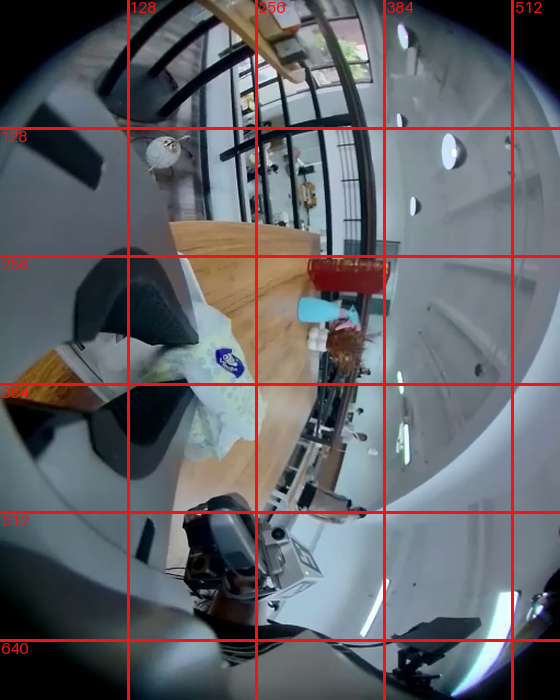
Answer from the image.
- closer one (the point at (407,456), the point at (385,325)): the point at (407,456)
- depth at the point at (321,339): 0.64 m
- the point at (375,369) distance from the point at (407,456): 3.44 m
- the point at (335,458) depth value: 4.15 m
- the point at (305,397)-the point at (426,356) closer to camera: the point at (305,397)
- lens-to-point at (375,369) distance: 5.85 m
